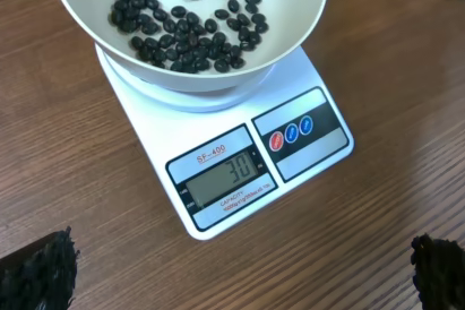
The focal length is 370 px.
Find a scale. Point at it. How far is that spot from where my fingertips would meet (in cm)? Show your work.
Where the fingertips would meet: pixel (251, 255), depth ≈ 9.5 cm
Scale: pixel (239, 140), depth ≈ 27.7 cm
Forward = object depth − fingertip depth = 27.7 − 9.5 = 18.2 cm
Right of the fingertips ≈ -1.1 cm
Down from the fingertips ≈ -2.2 cm
Total distance = √(forward² + right² + down²) = √(18.2² + (-1.1)² + (-2.2)²) = 18.4 cm
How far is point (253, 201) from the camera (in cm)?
27.1
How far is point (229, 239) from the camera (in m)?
0.28
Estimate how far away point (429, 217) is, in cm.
31.8
